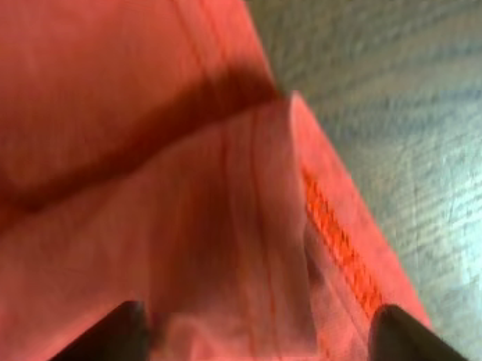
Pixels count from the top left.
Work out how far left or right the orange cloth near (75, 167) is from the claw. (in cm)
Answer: 4.5cm to the left
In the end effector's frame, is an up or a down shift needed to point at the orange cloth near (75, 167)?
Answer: up
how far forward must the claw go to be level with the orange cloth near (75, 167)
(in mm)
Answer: 28mm
